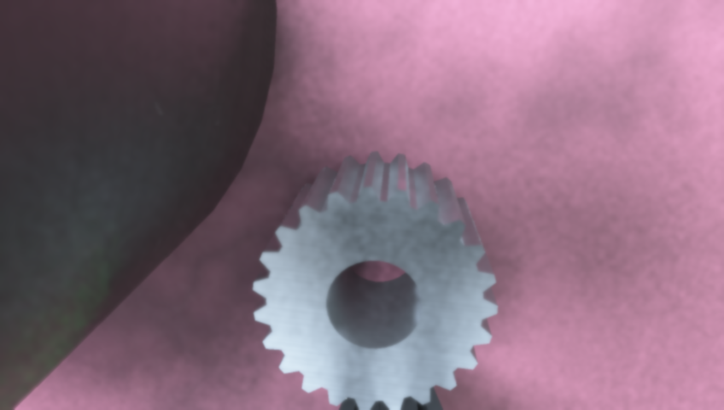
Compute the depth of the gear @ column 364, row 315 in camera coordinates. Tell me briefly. Around 0.087 metres.
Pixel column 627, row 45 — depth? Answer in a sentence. It's roughly 0.087 metres from the lens.
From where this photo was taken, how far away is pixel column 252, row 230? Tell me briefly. 0.098 metres.
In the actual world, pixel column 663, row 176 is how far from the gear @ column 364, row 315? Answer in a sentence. I get 0.048 metres.
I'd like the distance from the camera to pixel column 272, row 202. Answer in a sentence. It's about 0.096 metres away.
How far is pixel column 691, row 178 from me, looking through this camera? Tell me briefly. Around 0.092 metres.
